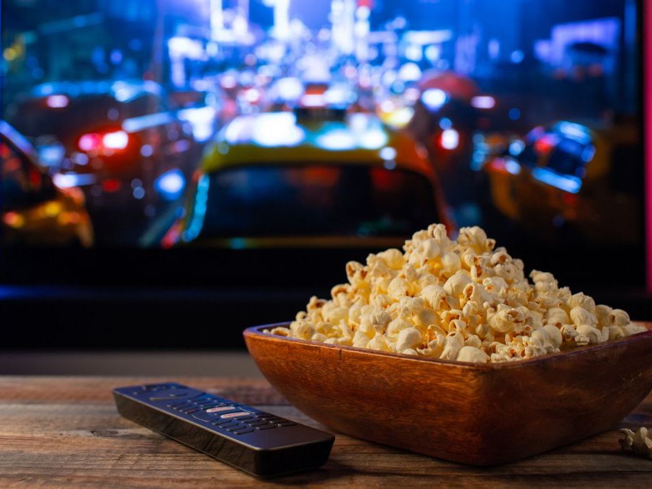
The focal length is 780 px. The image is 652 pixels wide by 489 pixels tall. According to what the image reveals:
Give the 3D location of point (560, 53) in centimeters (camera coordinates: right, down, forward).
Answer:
(95, -77, 319)

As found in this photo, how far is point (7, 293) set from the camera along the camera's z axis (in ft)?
9.85

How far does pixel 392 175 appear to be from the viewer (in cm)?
312

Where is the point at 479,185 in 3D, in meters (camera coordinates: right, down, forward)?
(0.62, -0.24, 3.18)

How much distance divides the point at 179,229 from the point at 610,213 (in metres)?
1.76

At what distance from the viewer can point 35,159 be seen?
325 cm

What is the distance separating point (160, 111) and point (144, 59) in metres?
0.22

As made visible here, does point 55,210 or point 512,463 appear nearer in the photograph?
point 512,463

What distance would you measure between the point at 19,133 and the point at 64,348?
0.99 metres

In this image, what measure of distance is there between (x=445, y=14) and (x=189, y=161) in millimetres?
1202

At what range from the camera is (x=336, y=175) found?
3.18 metres

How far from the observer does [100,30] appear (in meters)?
3.24

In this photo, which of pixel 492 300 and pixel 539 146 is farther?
pixel 539 146

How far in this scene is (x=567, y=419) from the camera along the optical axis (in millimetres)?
587

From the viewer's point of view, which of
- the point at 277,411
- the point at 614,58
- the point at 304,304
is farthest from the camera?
the point at 614,58

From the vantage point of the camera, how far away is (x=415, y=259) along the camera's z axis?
2.24 ft

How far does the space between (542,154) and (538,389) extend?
2.77 metres

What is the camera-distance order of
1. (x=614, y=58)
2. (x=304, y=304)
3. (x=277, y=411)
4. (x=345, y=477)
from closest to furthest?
(x=345, y=477)
(x=277, y=411)
(x=304, y=304)
(x=614, y=58)

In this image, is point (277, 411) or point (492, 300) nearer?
point (492, 300)

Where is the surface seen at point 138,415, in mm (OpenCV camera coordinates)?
(-170, 155, 706)

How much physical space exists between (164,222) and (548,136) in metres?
1.61

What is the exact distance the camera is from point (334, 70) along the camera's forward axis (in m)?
3.22

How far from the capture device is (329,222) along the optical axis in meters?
3.20
